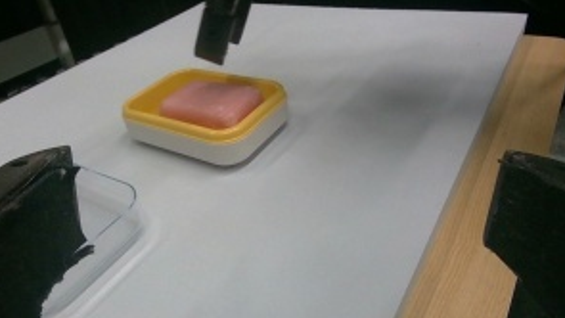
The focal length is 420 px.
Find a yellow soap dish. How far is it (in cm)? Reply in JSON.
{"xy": [221, 146], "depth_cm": 30.9}
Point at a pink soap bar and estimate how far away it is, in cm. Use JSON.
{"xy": [211, 104], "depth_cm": 33.2}
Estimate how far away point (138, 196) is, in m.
0.316
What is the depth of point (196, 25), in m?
0.650
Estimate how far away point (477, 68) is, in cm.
40.4
